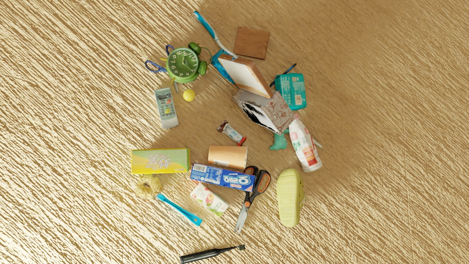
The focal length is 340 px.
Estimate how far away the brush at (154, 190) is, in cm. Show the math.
Edge pixels: (136, 185), (202, 220)
True span across the view ≈ 24.0 cm
Apparent span = √((202 − 136)² + (220 − 185)²) = 75 px
Depth = focal length × true span / apparent span = 340 × 24.0 / 75 = 108.8 cm
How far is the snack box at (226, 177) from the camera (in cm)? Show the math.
Edge pixels: (190, 170), (254, 184)
True span across the view ≈ 20.9 cm
Apparent span = √((254 − 190)² + (184 − 170)²) = 66 px
Depth = focal length × true span / apparent span = 340 × 20.9 / 66 = 107.7 cm
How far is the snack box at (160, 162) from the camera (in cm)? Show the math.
Edge pixels: (130, 162), (190, 160)
True span across the view ≈ 18.0 cm
Apparent span = √((190 − 130)² + (162 − 160)²) = 60 px
Depth = focal length × true span / apparent span = 340 × 18.0 / 60 = 102.0 cm
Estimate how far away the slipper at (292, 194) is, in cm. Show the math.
Edge pixels: (287, 168), (294, 226)
True span across the view ≈ 19.2 cm
Apparent span = √((294 − 287)² + (226 − 168)²) = 58 px
Depth = focal length × true span / apparent span = 340 × 19.2 / 58 = 112.6 cm
